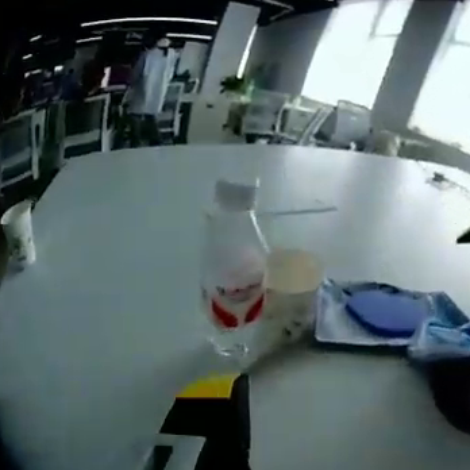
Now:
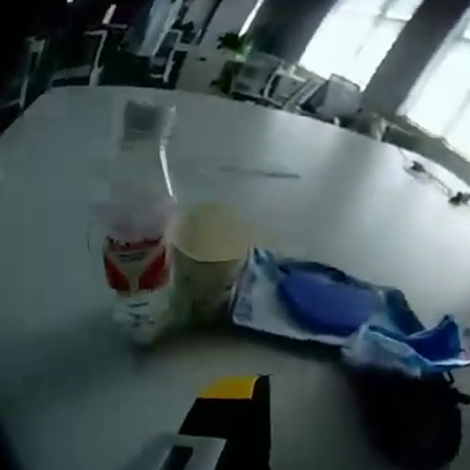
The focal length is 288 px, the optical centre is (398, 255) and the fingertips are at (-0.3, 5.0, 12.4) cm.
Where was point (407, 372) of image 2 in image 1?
[464, 352]
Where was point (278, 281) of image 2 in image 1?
[345, 302]
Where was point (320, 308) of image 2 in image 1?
[384, 318]
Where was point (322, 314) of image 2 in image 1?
[386, 322]
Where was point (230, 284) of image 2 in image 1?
[313, 309]
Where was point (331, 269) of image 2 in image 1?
[384, 285]
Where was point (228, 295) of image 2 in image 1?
[310, 318]
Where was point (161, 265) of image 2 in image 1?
[261, 302]
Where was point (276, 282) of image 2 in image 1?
[343, 303]
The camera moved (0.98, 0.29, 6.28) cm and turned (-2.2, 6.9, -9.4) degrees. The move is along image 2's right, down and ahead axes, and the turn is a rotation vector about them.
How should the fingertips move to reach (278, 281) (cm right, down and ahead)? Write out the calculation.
In image 1: (345, 302)
Lens distortion: too large to triangulate
Estimated depth ≈ 28.9 cm
Right of the camera ≈ -12.8 cm
Down from the camera ≈ 2.8 cm
Offset = (right, down, depth) − fingertips = (-12.8, 2.8, 28.9) − (-0.3, 5.0, 12.4) = (-12.5, -2.2, 16.5) cm
Would the fingertips close on that exact spot? no
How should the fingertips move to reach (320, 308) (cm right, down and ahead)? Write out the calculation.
In image 1: (384, 318)
Lens distortion: too large to triangulate
Estimated depth ≈ 29.0 cm
Right of the camera ≈ -8.1 cm
Down from the camera ≈ 5.6 cm
Offset = (right, down, depth) − fingertips = (-8.1, 5.6, 29.0) − (-0.3, 5.0, 12.4) = (-7.8, 0.6, 16.6) cm
Would the fingertips close on that exact spot? no
